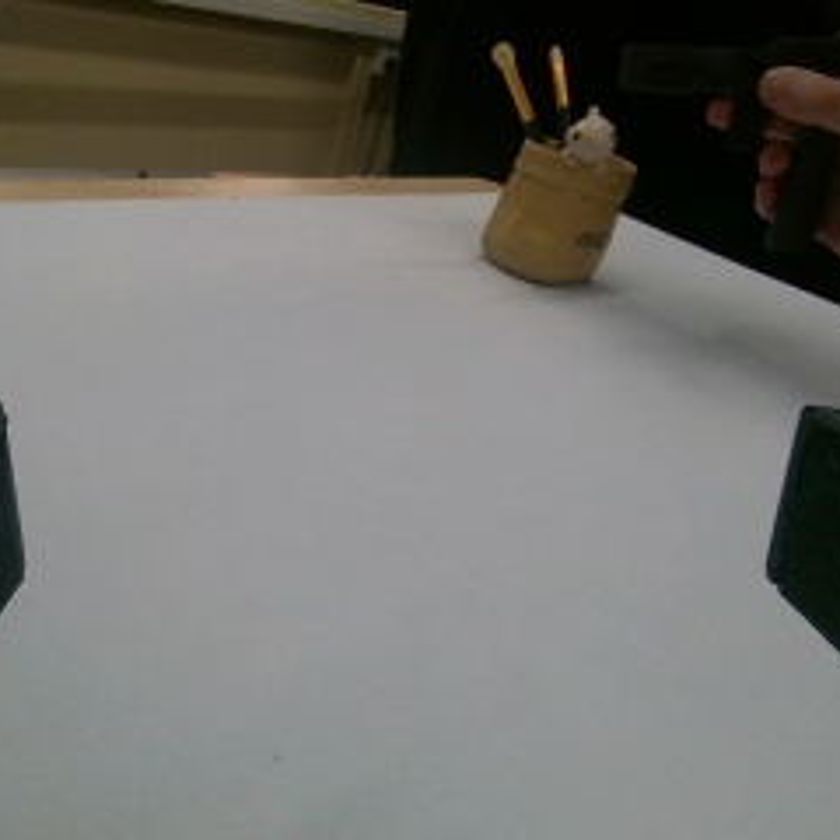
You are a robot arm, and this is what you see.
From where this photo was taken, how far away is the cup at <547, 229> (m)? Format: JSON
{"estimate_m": 0.463}

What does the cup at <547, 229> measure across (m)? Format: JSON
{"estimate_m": 0.072}

